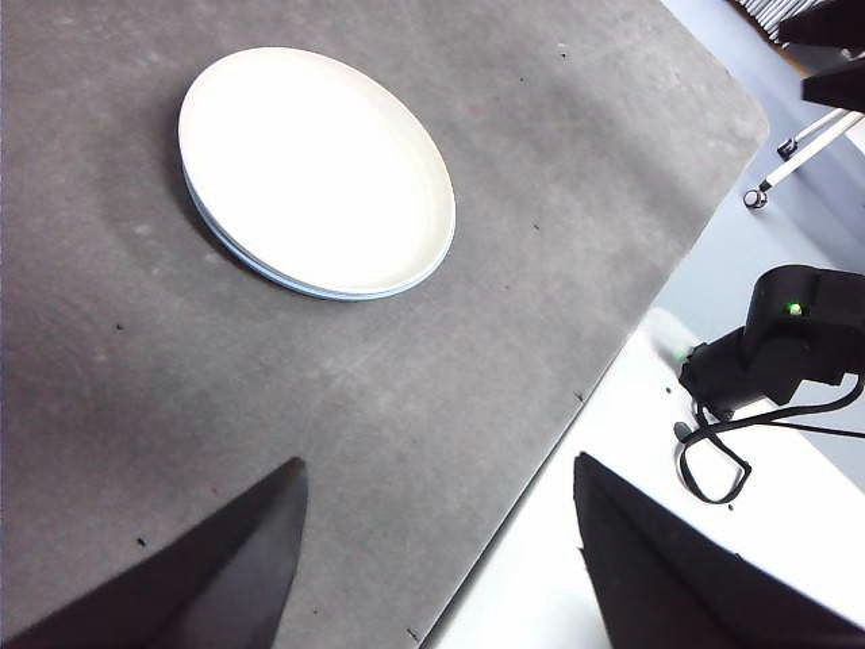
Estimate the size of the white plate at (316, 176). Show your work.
Real size: about 20.7 cm
Opposite edges: (188, 91), (441, 259)
Size in the image = sqrt((441 - 188)^2 + (259 - 91)^2) = 304 px
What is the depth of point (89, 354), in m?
0.34
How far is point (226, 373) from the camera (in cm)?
37.4
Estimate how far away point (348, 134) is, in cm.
49.6
